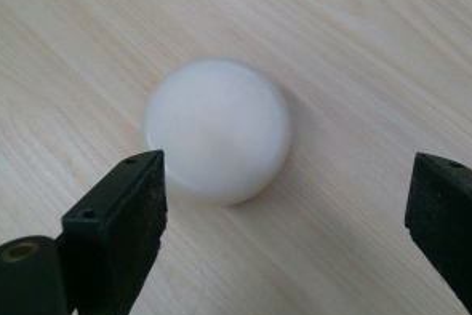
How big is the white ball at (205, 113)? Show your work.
Actual size ~ 6.2 cm
Endpoints: (168, 76), (270, 179)
Size in the image = sqrt((270 - 168)**2 + (179 - 76)**2) = 145 px
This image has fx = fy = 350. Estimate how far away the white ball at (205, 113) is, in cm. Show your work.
Distance from the camera = focal length * actual size / size in the image = 350 * 6.2 / 145 = 15.0 cm
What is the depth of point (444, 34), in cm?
18.8
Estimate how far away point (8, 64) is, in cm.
19.1
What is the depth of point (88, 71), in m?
0.190
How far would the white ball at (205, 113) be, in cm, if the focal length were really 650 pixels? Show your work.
Distance from the camera = focal length * actual size / size in the image = 650 * 6.2 / 145 = 27.8 cm
